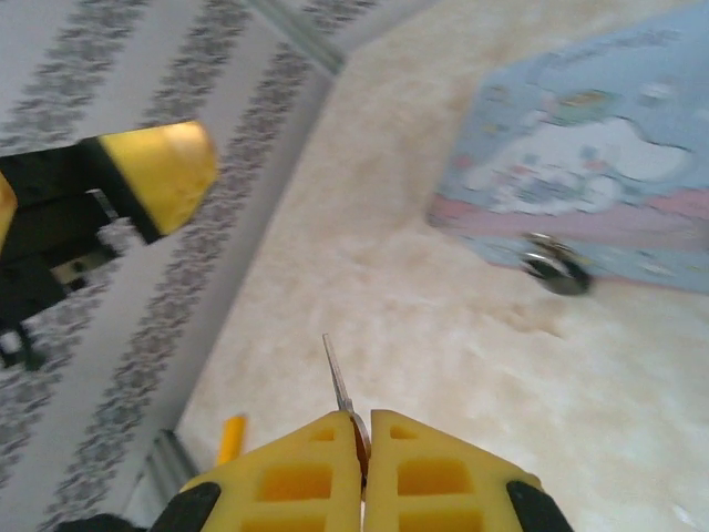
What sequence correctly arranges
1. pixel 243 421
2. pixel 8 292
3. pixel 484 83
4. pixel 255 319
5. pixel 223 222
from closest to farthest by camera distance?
1. pixel 8 292
2. pixel 484 83
3. pixel 243 421
4. pixel 255 319
5. pixel 223 222

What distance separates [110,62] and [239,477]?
74.7 centimetres

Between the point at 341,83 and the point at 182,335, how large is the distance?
50.9 centimetres

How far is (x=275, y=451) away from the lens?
0.073 metres

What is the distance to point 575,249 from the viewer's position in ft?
0.786

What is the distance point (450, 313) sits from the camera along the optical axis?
0.351 metres

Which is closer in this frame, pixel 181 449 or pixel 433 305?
pixel 433 305

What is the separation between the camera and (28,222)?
196mm

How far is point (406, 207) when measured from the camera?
46.0cm

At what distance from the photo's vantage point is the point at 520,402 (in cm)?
27.6

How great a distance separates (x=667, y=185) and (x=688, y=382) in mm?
101

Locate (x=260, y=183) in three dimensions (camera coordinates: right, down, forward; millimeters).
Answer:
(-168, -157, 783)

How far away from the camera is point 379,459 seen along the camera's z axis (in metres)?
0.070

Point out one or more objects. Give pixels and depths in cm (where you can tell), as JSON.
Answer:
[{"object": "key", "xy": [339, 388]}, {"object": "tin", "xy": [598, 188], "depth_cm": 21.3}]

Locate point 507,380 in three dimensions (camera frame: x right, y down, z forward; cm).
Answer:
(10.2, 7.3, 28.8)

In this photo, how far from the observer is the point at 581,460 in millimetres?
236

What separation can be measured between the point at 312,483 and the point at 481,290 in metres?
0.286

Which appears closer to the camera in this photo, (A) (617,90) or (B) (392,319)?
(A) (617,90)
